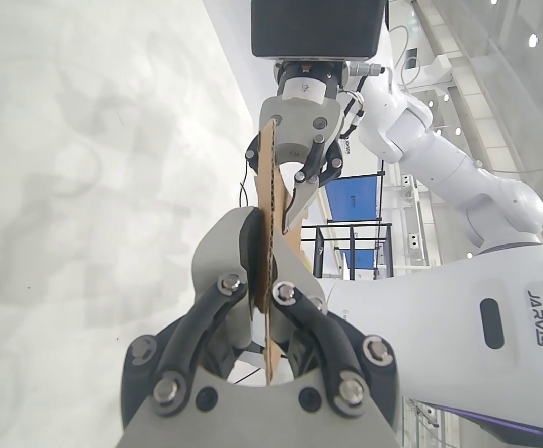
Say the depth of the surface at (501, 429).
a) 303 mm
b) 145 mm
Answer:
a) 303 mm
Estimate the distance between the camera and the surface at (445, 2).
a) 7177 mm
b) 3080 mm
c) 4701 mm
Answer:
c) 4701 mm
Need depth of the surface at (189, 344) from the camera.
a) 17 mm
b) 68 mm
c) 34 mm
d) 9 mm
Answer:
b) 68 mm
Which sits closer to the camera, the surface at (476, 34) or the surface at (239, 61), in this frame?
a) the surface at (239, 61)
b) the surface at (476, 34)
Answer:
a) the surface at (239, 61)
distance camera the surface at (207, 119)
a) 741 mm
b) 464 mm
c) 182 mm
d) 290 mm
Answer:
b) 464 mm
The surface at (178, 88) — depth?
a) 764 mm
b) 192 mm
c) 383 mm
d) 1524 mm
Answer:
c) 383 mm
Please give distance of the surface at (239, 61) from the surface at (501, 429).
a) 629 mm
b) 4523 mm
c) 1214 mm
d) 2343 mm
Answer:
d) 2343 mm
